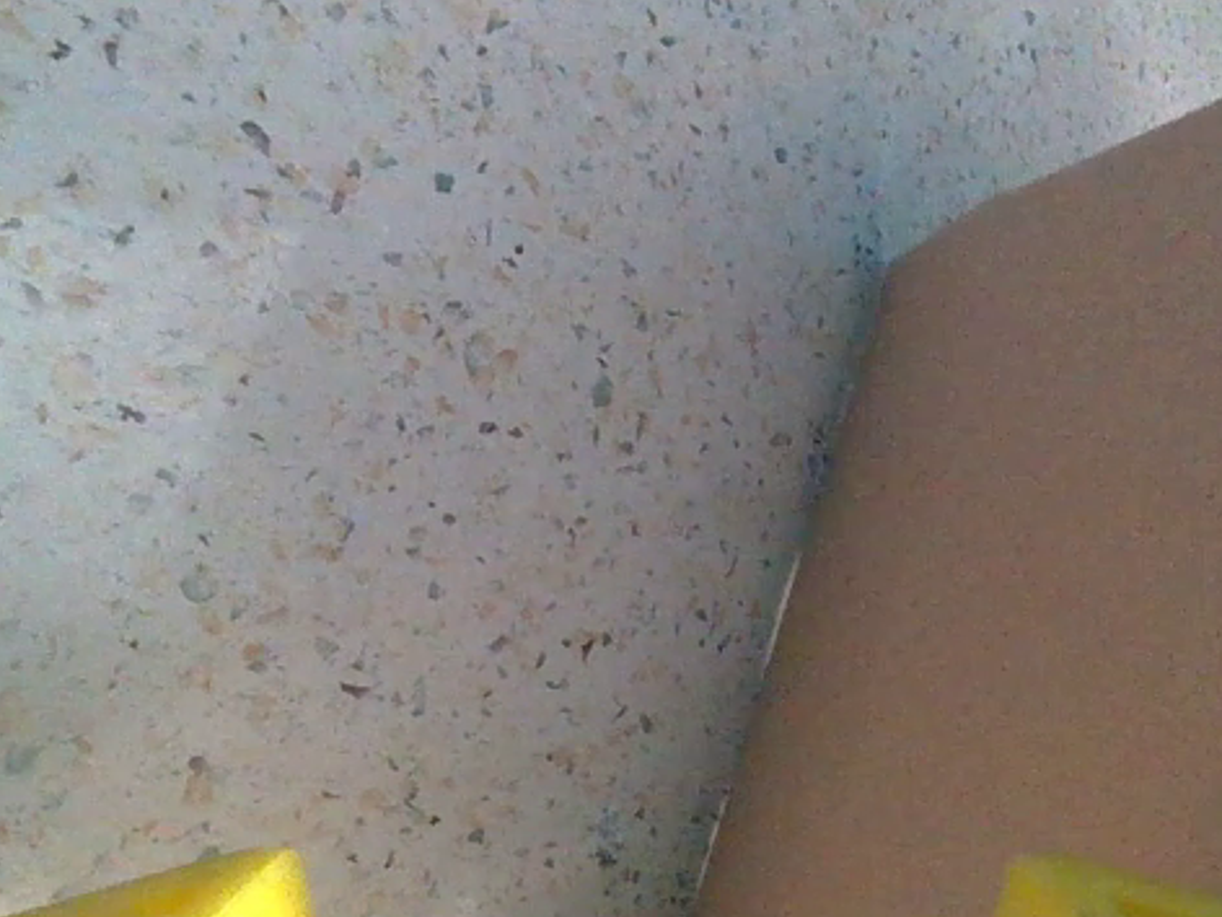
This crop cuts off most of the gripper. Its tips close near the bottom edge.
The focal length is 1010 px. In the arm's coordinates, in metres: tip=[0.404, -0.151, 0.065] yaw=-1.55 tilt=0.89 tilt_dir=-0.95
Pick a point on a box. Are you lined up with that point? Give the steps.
Box: at (1155, 511)
Spot straight below the gripper: (360, 790)
Offset right in the image ≈ 0.075 m
Offset up in the image ≈ 0.036 m
Image right, in the arm's axes = (cos(yaw), sin(yaw)) = (cos(-1.55), sin(-1.55)) = (0.021, -1.000)
Image up, in the arm's axes = (-sin(yaw), cos(yaw)) = (1.000, 0.021)
Move = offset right * image right + offset up * image up = 0.075 * (0.021, -1.000) + 0.036 * (1.000, 0.021) = (0.038, -0.074) m
Goal = tip + move = (0.404, -0.151) + (0.038, -0.074) = (0.442, -0.225) m
Length of the move = sqrt(0.038^2 + (-0.074)^2) = 0.083 m
Lined up (within 0.02 m)? 0.083 >= 0.02, so no
